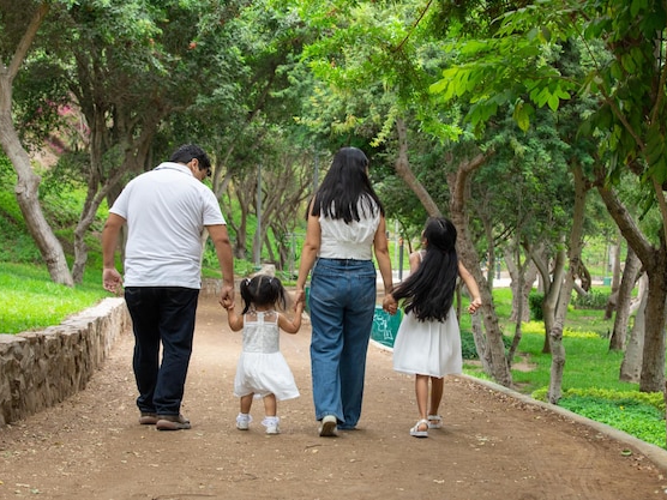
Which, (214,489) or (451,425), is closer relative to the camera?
(214,489)

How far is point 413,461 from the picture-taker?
6.16m

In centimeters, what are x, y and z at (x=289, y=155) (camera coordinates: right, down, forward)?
(-179, -388, 4118)

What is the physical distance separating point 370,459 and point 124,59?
15.9 metres

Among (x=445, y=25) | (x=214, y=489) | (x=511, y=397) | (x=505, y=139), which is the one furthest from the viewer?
(x=505, y=139)

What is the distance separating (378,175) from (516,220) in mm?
3141

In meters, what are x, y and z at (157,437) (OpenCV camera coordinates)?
(-1.15, 1.22, 6.56)

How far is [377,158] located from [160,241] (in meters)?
14.1

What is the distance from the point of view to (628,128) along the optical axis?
529 cm

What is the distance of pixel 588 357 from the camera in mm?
25502

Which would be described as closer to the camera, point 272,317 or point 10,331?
point 272,317

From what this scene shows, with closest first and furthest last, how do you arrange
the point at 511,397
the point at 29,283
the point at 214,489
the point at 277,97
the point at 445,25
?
the point at 214,489 < the point at 445,25 < the point at 511,397 < the point at 29,283 < the point at 277,97

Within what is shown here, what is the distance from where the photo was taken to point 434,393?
747 cm

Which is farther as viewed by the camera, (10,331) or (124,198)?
(10,331)

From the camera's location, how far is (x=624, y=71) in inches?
216

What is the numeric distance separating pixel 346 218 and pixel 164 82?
16.0 metres

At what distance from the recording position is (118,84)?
22.5m

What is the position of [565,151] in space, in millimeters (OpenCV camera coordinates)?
(3268, -1385, 14110)

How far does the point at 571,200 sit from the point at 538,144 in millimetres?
7634

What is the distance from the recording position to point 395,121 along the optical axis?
16.8 metres

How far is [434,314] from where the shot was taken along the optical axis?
728 cm

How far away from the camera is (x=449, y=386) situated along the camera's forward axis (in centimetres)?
1079

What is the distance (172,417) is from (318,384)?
101 cm
